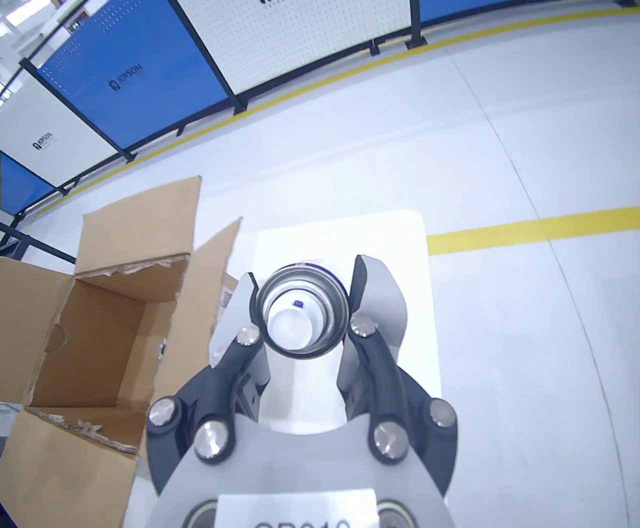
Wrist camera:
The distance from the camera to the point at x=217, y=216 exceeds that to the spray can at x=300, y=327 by 1.48 m.
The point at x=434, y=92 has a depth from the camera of 1.42 m.
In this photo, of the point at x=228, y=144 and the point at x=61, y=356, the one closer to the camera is the point at x=61, y=356.
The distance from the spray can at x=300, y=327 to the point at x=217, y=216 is 1.66 m.
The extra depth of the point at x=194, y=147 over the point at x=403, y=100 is 0.64 m.
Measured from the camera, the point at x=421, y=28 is 1.62 m away.
